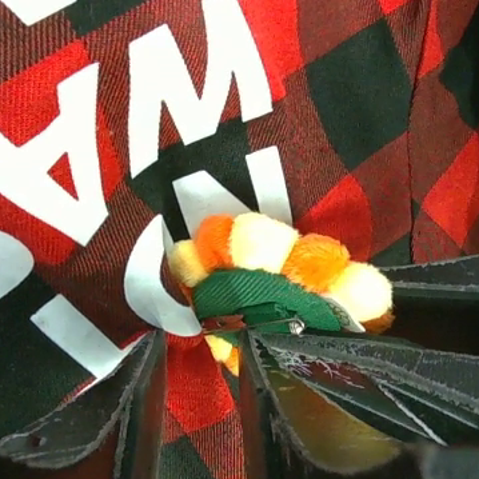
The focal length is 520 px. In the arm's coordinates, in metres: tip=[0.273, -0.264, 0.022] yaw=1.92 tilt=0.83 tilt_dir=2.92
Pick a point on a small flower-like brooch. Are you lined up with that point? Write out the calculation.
Small flower-like brooch: at (279, 266)
Where the gripper would land if lowered straight down: (199, 339)
Error right in the picture ≈ 0.008 m
Error up in the picture ≈ 0.025 m
Picture right, in the arm's axes = (cos(yaw), sin(yaw)) = (cos(1.92), sin(1.92)) = (-0.342, 0.940)
Picture up, in the arm's axes = (-sin(yaw), cos(yaw)) = (-0.940, -0.342)
Move = error right · picture right + error up · picture up = 0.008 · (-0.342, 0.940) + 0.025 · (-0.940, -0.342) = (-0.026, -0.001) m
Target = tip + move = (0.273, -0.264) + (-0.026, -0.001) = (0.247, -0.265) m
Distance to move = √((-0.026)² + (-0.001)²) = 0.026 m
Lined up (within 0.02 m)? 0.026 ≥ 0.02, so no
